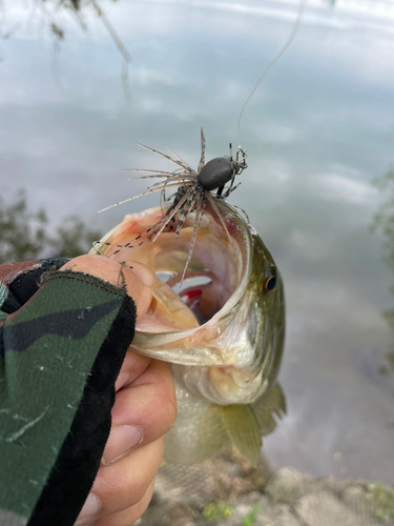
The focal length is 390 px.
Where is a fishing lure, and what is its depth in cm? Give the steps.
Location: (188, 191)
Opposite edges: (95, 246), (245, 150)
Apparent size = sqrt((245 - 95)**2 + (246 - 150)**2) = 178 px
Actual size ~ 6.8 cm
Depth = focal length * actual size / apparent size = 390 * 6.8 / 178 = 14.9 cm
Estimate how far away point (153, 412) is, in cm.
16.2
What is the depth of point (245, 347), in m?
0.171
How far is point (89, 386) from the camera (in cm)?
12.3
